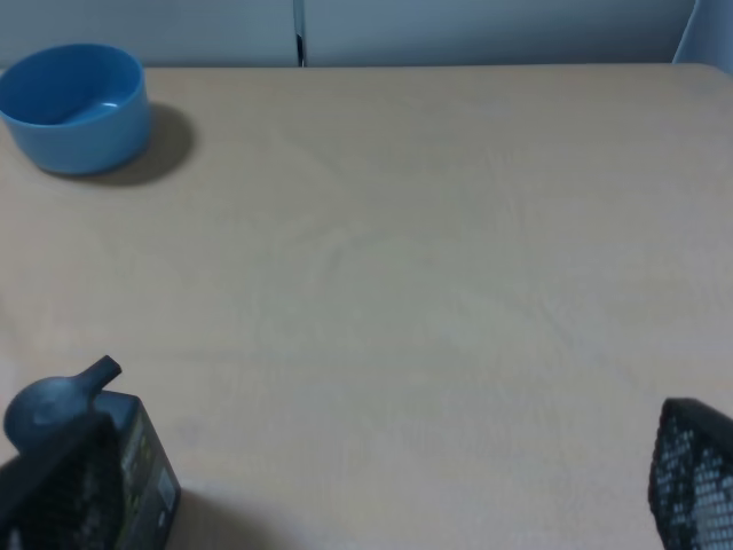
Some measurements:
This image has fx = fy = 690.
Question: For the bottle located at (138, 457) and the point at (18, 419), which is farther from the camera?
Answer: the bottle located at (138, 457)

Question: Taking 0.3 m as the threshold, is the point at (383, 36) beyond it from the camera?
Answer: yes

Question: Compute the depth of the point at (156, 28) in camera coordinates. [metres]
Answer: approx. 0.639 m

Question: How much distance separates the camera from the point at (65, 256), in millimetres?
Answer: approx. 502 mm

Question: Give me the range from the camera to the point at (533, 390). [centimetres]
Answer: approx. 42.6 cm

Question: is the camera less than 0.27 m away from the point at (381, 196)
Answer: no

